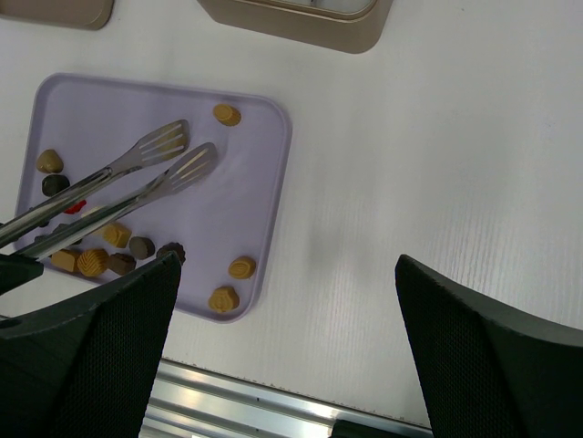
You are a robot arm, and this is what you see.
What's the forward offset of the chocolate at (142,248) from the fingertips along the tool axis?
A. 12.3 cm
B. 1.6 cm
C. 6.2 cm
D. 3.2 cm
A.
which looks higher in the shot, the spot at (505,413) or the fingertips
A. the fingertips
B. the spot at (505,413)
A.
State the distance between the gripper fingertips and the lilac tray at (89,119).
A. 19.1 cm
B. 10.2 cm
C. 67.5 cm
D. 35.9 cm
D.
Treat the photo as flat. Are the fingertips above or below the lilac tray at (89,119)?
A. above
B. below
B.
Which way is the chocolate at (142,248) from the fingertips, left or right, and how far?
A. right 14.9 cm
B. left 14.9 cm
B.
